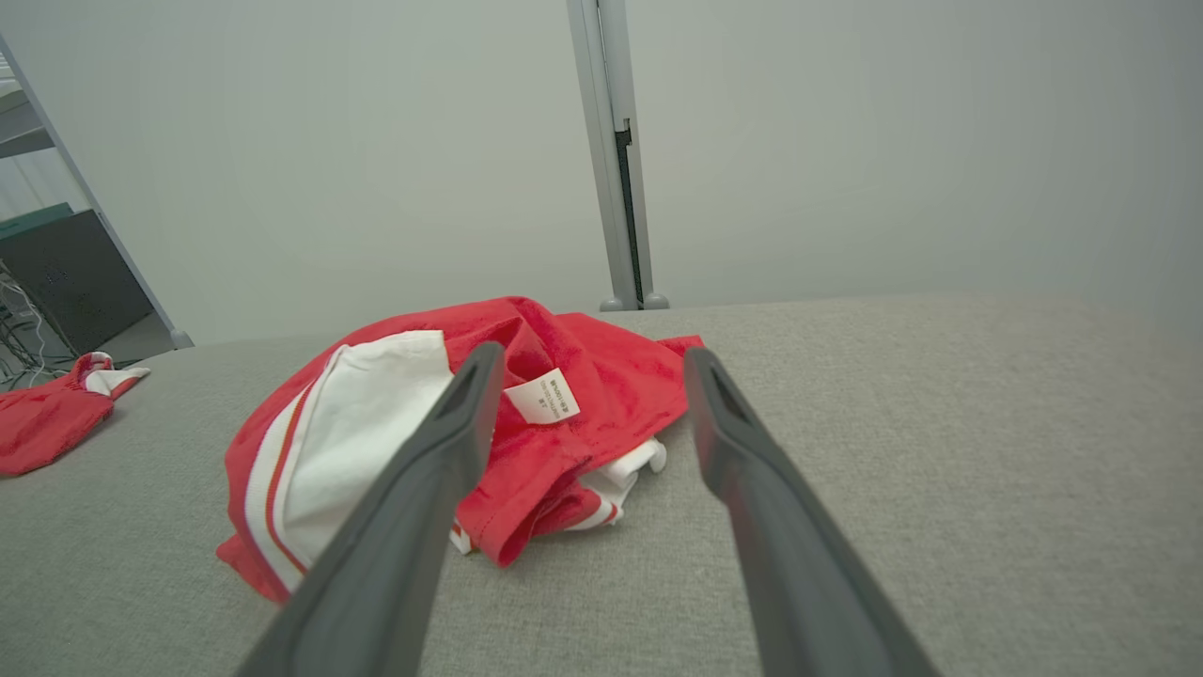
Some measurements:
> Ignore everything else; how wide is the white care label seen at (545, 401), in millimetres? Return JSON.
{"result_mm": 27}
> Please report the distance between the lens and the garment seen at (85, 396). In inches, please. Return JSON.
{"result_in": 15.3}
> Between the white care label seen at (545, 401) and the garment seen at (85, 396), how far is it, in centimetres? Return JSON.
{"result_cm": 46.4}
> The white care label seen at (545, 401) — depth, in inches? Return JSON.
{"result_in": 8.8}
